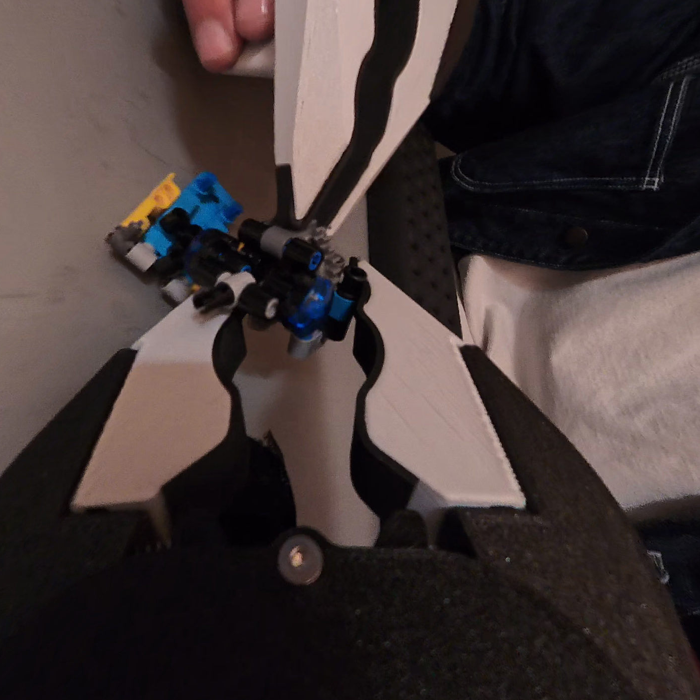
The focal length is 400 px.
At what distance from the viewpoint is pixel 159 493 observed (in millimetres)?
63

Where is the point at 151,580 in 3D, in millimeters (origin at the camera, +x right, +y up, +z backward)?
(-25, -28, -51)

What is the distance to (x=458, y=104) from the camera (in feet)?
1.175

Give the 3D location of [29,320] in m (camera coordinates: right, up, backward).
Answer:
(-0.094, 0.008, -0.107)

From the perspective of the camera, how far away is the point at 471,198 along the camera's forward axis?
0.387 m

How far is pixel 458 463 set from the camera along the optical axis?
0.073 m

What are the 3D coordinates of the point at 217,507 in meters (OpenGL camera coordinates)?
(-0.025, -0.029, -0.076)

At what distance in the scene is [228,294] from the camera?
0.090 m

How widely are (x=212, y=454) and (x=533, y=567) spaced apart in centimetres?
5.0

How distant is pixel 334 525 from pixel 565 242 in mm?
310

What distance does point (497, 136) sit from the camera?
398 millimetres

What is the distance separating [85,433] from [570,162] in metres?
0.376

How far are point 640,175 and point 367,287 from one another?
308 mm

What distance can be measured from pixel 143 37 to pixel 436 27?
12.9 cm

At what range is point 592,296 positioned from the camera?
361 mm

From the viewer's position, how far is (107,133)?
0.134 meters

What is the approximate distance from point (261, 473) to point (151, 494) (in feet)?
0.339

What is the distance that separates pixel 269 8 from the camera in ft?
0.310
